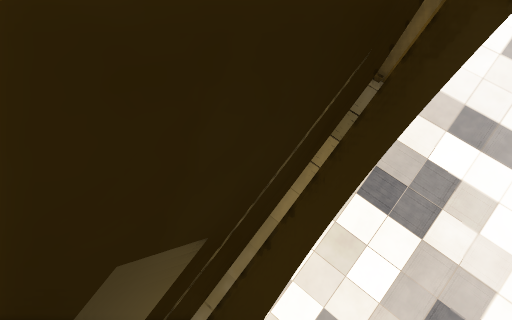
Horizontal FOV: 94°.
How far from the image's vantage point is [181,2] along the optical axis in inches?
2.65

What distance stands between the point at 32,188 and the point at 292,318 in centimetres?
133.3

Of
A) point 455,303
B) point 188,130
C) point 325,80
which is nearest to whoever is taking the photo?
point 188,130

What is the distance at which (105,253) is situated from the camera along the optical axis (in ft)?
0.386

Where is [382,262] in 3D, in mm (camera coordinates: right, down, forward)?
(603, 489, 1151)

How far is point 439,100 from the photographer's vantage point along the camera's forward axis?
128.3cm

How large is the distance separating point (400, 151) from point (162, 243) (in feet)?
4.443

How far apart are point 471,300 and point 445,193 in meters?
0.476

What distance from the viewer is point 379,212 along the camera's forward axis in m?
1.200

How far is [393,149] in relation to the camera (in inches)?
49.49

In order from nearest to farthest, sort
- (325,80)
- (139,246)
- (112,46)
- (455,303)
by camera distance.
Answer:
1. (112,46)
2. (139,246)
3. (325,80)
4. (455,303)

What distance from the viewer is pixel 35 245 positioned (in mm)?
78

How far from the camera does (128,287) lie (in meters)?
0.174

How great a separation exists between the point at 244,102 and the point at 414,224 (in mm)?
1333

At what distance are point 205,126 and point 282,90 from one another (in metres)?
0.087

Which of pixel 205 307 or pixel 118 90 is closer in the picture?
pixel 118 90

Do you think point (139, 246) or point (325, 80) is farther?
point (325, 80)

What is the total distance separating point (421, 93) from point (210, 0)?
0.247 feet

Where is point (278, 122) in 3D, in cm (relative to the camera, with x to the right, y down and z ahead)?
(2.2, -3.7, 23.5)

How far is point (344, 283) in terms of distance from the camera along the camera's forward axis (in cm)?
115.1

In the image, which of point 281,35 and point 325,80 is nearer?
point 281,35

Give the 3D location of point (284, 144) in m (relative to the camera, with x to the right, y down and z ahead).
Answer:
(0.040, -0.022, 0.337)

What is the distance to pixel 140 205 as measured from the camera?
0.117 m
